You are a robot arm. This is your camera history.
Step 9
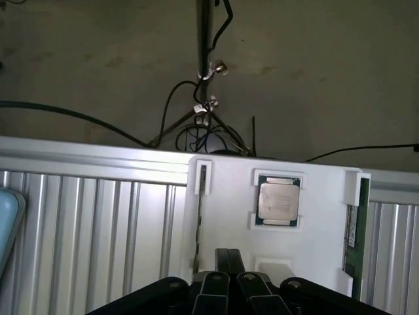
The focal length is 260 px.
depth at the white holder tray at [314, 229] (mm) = 286
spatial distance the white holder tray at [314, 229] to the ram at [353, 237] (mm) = 40
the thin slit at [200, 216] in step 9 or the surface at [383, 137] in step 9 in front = thin slit at [200, 216] in step 9
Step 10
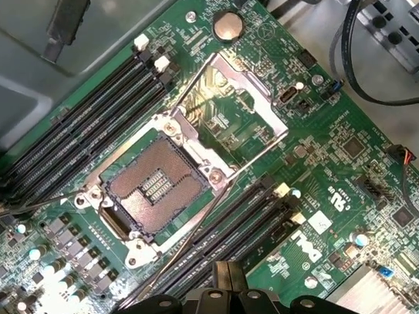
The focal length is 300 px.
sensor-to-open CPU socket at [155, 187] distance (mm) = 213
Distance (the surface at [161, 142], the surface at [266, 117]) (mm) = 79
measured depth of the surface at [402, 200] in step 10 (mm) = 211
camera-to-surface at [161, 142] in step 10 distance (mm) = 213
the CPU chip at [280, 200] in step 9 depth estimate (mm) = 272
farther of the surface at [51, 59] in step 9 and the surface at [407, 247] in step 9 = surface at [51, 59] in step 9
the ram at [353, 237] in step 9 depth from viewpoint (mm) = 273
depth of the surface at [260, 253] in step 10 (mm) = 192
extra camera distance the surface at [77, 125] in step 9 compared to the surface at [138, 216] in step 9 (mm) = 843
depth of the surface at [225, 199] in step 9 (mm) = 283
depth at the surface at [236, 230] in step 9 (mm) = 283
